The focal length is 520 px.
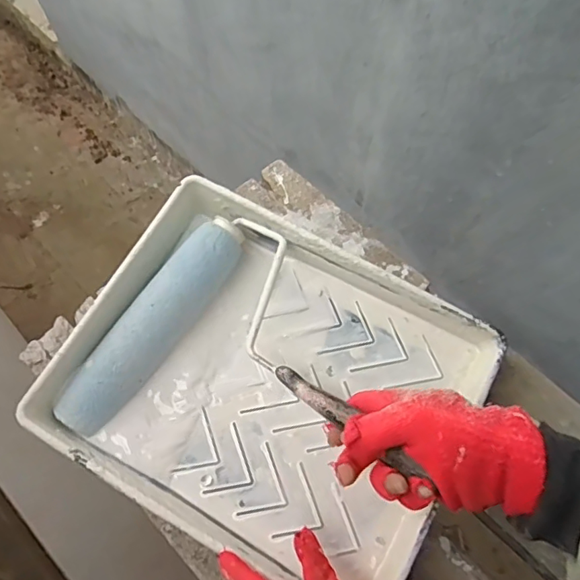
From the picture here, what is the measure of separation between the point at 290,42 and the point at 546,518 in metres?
0.793

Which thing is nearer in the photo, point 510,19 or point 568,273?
point 510,19

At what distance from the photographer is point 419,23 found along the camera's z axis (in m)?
0.640

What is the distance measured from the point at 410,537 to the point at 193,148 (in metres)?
1.397

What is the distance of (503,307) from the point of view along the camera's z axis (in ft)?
3.128

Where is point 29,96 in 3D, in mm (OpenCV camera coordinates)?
(-986, -731, 1980)

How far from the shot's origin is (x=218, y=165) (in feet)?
5.090

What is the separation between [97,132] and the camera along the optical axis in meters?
1.925

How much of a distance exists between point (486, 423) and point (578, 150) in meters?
0.416

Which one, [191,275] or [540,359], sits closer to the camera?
[191,275]

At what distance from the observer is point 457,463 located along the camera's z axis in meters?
0.318

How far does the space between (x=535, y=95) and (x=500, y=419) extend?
1.358 ft

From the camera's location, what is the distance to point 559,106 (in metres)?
0.568

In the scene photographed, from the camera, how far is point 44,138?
74.57 inches

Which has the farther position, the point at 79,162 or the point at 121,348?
the point at 79,162

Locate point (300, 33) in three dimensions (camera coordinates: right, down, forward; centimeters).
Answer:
(1.6, -40.5, 82.7)

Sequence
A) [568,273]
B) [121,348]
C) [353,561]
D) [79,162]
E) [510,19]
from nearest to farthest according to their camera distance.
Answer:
[353,561] < [121,348] < [510,19] < [568,273] < [79,162]

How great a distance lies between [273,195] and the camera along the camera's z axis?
602 millimetres

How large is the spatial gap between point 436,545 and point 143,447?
284 millimetres

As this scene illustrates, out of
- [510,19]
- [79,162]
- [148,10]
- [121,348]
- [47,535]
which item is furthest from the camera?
[79,162]

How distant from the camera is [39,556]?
2.854ft

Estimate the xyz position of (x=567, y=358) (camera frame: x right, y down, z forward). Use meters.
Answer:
(0.486, 0.120, 0.901)

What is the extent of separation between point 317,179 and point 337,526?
850mm
